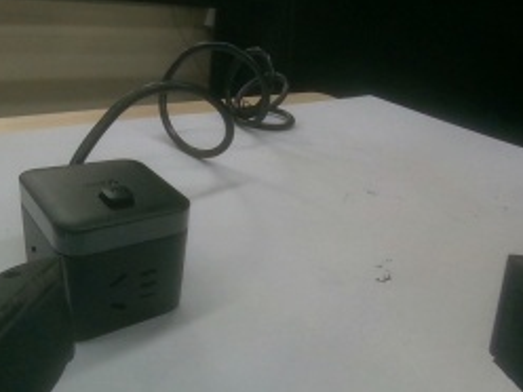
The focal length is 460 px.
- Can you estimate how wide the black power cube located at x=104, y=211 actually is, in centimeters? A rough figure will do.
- 7 centimeters
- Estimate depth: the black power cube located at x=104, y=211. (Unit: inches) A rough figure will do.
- 7 inches
